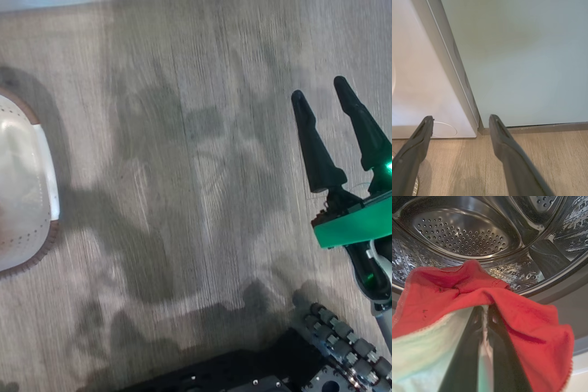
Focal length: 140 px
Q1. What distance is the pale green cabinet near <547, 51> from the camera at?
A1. 23.9cm

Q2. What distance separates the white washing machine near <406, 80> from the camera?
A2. 26.5cm

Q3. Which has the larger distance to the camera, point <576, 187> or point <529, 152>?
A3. point <529, 152>

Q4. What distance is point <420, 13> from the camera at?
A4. 17.7cm

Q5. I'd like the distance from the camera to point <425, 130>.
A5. 7.7cm

